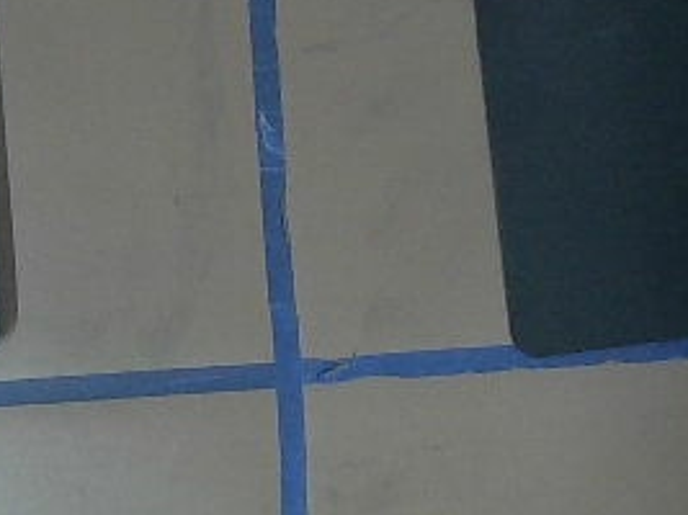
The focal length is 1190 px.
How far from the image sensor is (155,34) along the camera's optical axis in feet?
1.440

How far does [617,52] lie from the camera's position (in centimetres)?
45.2

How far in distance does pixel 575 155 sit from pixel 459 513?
0.468 feet

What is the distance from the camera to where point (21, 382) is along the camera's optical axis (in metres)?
0.440

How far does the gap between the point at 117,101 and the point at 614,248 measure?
193 mm

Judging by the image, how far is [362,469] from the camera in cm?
45.3

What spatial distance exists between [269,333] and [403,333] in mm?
51

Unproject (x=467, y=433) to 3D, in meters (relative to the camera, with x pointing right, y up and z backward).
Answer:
(0.047, -0.068, -0.456)

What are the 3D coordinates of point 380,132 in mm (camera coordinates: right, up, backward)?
(13, 46, -448)

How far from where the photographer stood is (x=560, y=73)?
1.480 ft

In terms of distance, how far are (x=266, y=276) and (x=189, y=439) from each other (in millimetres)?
68

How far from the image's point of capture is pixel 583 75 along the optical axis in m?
0.452

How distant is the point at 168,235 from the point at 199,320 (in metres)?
0.034

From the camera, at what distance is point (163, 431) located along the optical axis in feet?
1.462

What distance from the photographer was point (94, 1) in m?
0.437

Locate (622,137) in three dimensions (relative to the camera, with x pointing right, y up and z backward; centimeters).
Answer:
(10.3, 4.4, -45.4)

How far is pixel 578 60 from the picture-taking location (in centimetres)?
45.1
